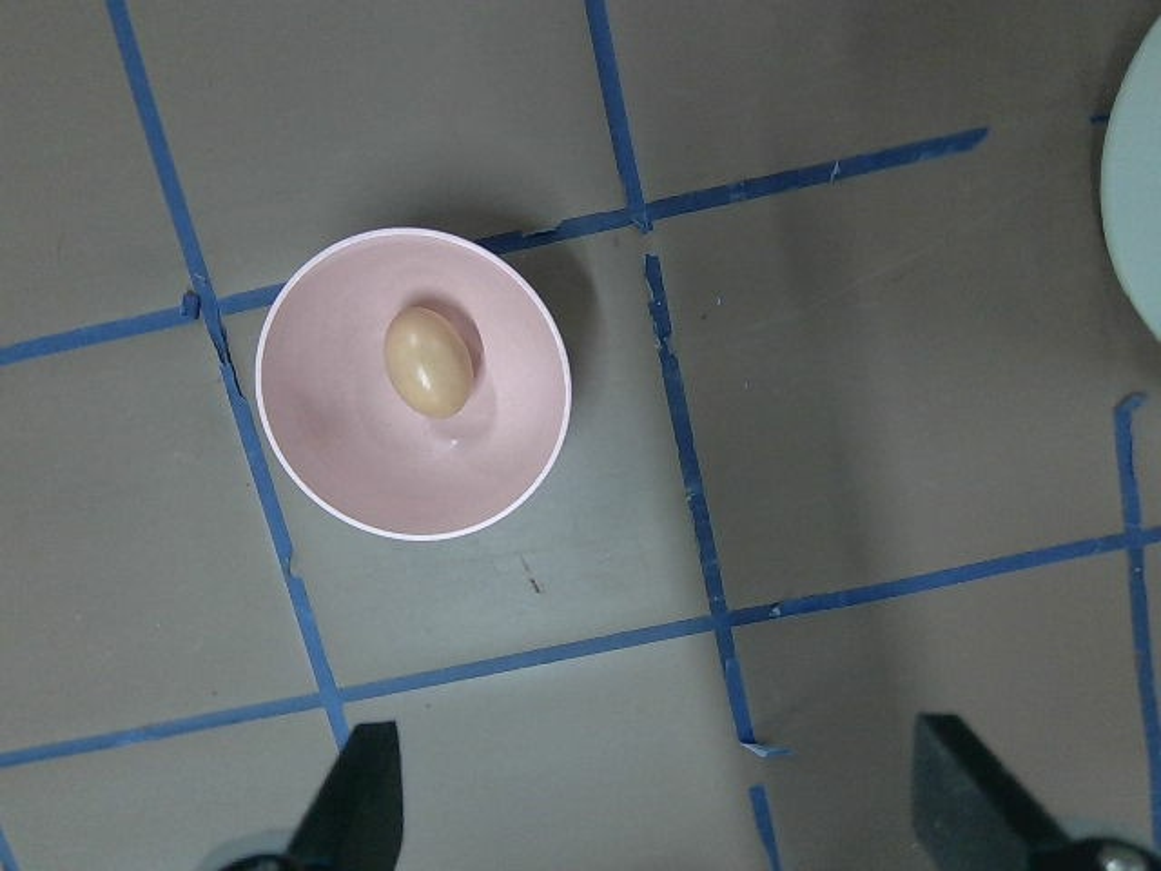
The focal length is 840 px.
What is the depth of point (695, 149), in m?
0.433
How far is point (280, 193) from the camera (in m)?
0.442
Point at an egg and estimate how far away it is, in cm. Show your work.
Pixel: (425, 352)
Opposite edges: (397, 316), (458, 408)
Size in the image = √((458 - 397)² + (408 - 316)²) = 110 px
Actual size ≈ 5.6 cm
Depth = focal length · actual size / size in the image = 840 · 5.6 / 110 = 42.8 cm
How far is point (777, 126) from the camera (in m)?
0.430
